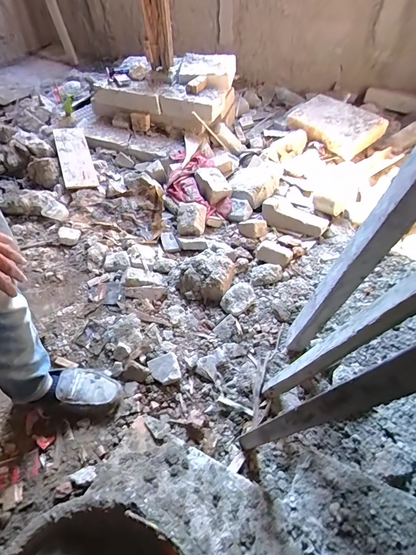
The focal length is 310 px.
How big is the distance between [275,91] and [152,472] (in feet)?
7.259

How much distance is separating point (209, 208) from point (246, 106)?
1.069 m

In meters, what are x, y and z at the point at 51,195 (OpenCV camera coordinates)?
(-0.618, -0.325, 1.245)

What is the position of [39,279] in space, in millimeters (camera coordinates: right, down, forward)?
(-551, 8, 1028)

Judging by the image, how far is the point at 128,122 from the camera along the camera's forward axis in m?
1.540

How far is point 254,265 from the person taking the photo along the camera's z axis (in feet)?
3.644

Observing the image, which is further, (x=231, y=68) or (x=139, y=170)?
(x=231, y=68)

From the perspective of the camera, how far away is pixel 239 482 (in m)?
0.610

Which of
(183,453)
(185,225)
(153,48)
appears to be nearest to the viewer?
(183,453)

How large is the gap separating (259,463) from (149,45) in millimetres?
1774

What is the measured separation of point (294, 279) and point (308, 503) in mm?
635

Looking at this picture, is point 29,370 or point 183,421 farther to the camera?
point 183,421

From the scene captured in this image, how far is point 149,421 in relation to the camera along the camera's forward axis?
2.324ft

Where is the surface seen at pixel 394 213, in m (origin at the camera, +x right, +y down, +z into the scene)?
(0.284, -0.097, 0.478)

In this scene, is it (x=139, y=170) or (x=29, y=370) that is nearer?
(x=29, y=370)

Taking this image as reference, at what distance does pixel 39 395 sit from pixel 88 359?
16.3 centimetres

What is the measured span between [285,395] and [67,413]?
550 mm

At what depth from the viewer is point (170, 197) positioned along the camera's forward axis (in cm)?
128.4

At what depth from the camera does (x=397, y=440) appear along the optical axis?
66.9 centimetres

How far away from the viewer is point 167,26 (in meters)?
1.424

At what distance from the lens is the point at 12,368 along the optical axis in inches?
24.76

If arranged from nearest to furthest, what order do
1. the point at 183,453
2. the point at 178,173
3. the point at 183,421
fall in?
the point at 183,453
the point at 183,421
the point at 178,173

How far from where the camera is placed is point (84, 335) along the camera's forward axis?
2.964ft
